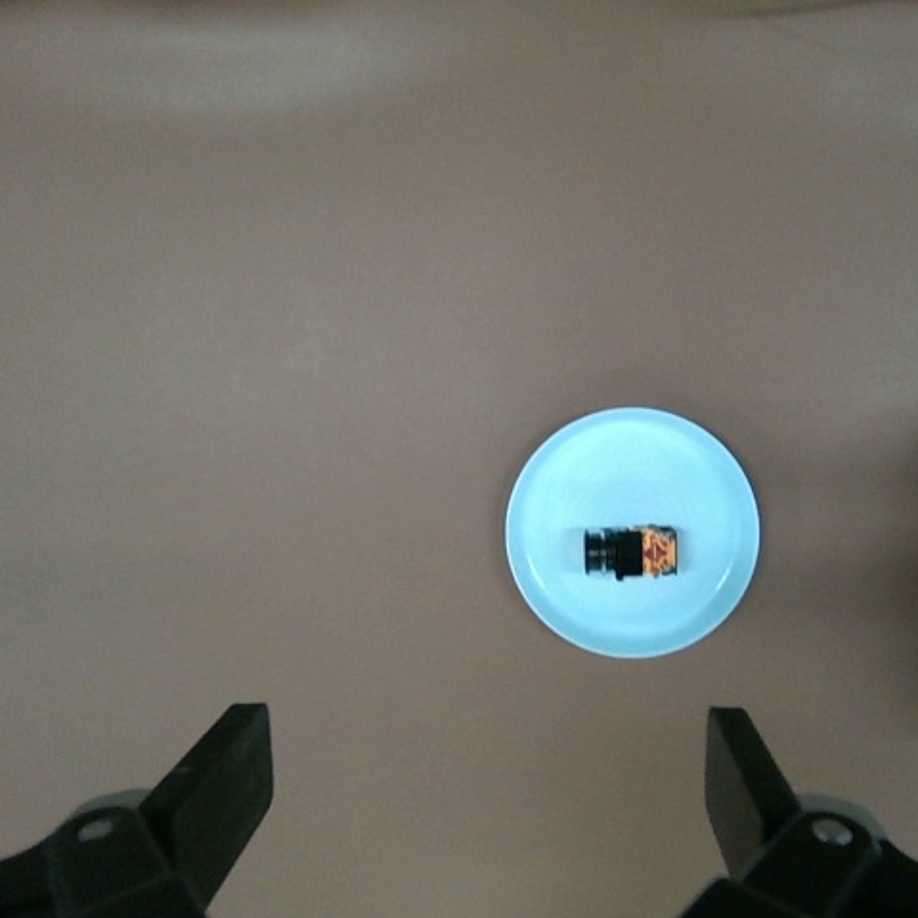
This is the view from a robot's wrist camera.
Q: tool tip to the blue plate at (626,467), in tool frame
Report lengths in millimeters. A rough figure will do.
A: right 77, then up 28, then forward 394
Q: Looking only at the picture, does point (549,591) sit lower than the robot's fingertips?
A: no
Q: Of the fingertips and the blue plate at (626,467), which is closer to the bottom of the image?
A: the fingertips
